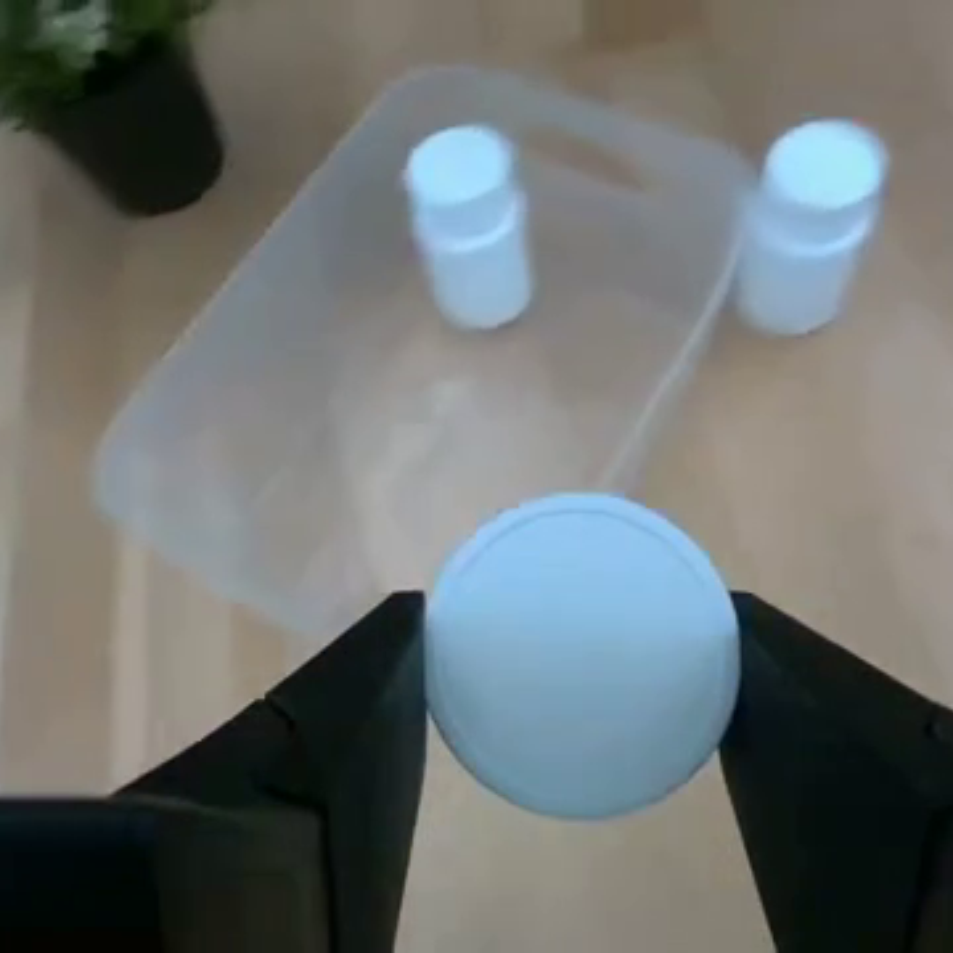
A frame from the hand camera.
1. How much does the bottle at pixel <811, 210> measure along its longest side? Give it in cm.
7.7 cm.
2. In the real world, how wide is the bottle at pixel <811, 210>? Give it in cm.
4.1 cm.
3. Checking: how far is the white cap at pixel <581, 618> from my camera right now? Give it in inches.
3.7 in.
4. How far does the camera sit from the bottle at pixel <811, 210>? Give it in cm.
27.4 cm.
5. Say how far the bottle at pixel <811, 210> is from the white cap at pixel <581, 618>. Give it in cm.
23.0 cm.
